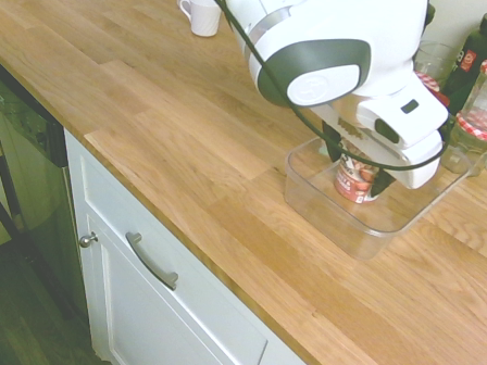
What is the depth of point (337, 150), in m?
0.633
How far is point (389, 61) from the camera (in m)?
0.407
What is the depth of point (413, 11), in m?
0.372
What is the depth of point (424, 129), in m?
0.439
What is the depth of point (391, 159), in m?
0.498
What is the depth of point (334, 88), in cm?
40.1
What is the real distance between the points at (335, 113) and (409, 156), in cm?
12.3
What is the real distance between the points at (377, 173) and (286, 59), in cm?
26.1
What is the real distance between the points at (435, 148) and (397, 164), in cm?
4.7
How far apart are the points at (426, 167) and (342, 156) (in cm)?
19.0
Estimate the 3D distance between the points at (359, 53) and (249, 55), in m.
0.103
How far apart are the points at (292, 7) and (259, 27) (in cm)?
3.6
